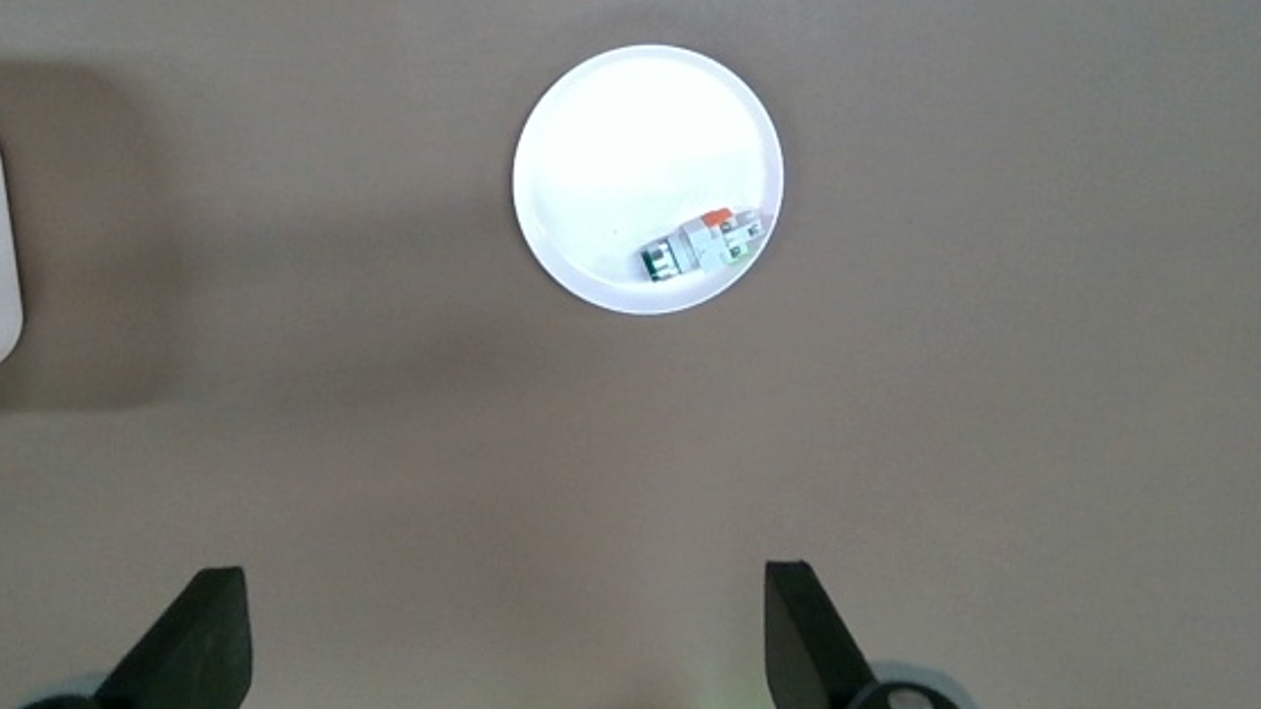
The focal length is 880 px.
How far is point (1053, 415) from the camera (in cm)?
65.2
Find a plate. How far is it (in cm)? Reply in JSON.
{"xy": [646, 139], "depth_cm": 60.7}
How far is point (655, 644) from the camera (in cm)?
69.6
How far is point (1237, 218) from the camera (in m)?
0.619
